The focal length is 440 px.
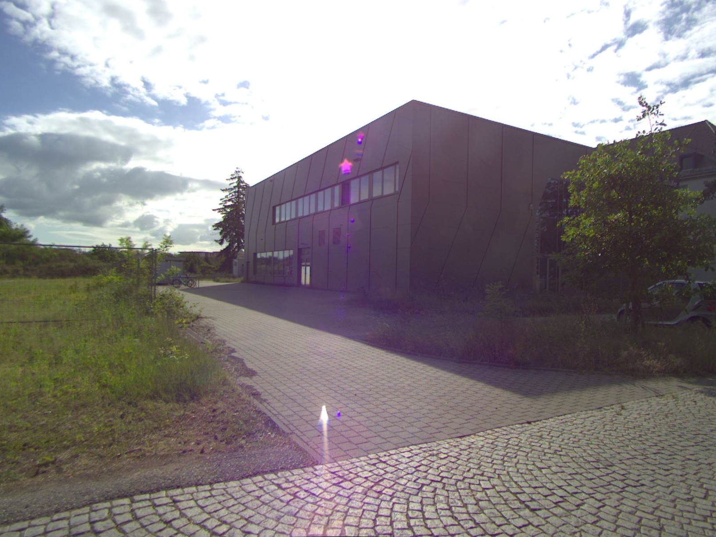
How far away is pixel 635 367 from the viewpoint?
7471mm

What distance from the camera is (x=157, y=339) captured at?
703 cm

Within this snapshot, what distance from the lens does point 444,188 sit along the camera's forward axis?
79.4 ft

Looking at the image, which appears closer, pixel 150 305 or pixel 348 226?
pixel 150 305

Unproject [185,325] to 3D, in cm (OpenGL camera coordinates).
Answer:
(-406, -129, -1022)

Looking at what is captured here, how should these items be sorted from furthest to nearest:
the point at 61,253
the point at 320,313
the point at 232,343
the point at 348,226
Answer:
the point at 61,253 → the point at 348,226 → the point at 320,313 → the point at 232,343

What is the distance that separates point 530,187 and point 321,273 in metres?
14.7

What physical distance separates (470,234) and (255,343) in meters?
19.3

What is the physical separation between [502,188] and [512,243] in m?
3.27

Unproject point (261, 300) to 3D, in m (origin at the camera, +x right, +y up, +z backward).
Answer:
(-3.78, -1.22, -17.04)

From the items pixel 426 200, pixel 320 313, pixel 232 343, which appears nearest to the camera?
pixel 232 343

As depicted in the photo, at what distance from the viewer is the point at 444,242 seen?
24.3m

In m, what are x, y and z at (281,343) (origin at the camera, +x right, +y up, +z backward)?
(-1.43, -1.34, -8.11)

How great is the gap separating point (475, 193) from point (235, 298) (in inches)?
586

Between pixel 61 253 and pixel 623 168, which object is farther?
pixel 61 253

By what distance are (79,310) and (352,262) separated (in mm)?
18408

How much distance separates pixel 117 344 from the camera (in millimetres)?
6877

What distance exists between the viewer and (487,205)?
26.0 metres

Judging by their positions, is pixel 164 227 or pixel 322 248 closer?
pixel 164 227

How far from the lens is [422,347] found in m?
8.34

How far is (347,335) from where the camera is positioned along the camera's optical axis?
936 centimetres

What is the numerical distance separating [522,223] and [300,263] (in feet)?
56.6

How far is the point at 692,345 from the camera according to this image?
8186 millimetres
